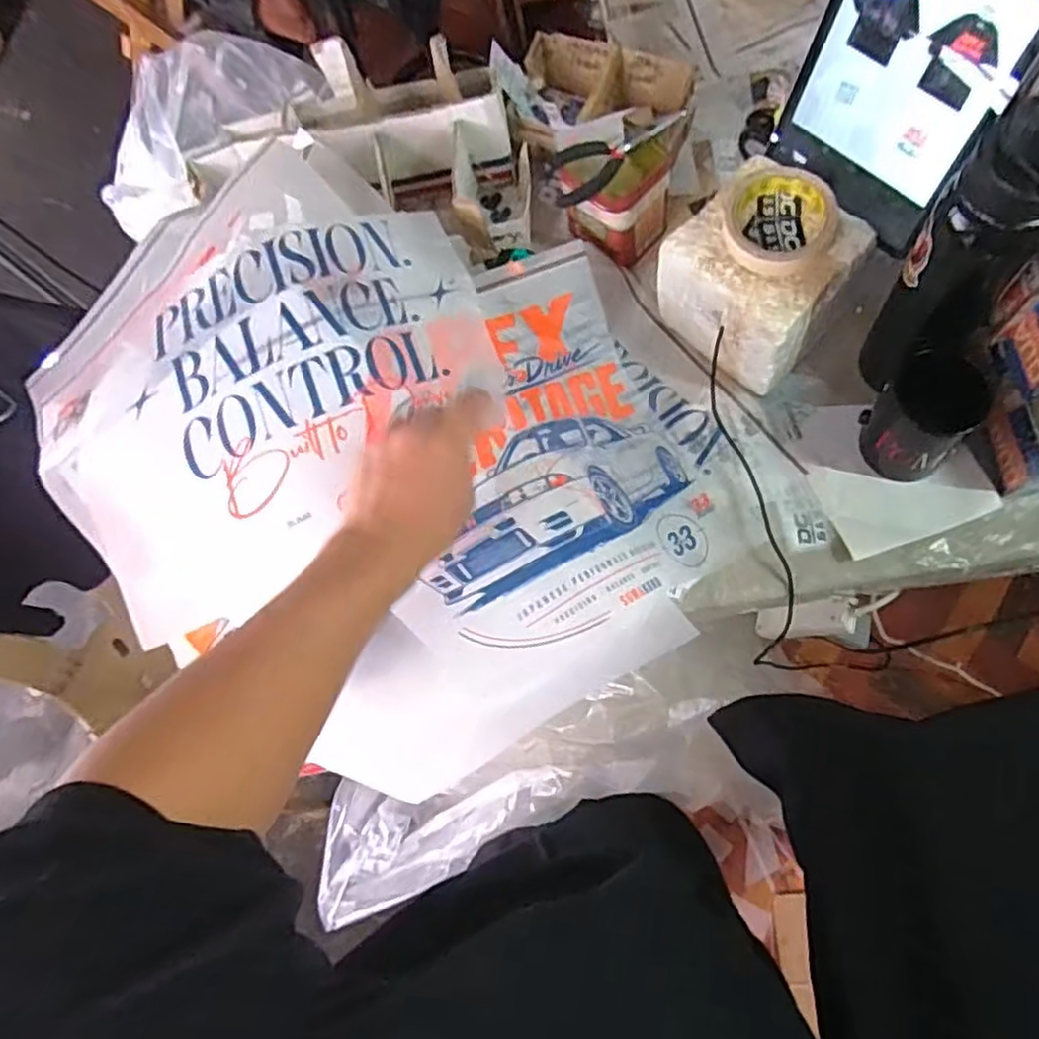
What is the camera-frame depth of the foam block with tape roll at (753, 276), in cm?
63.7
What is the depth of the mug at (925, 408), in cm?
59.9
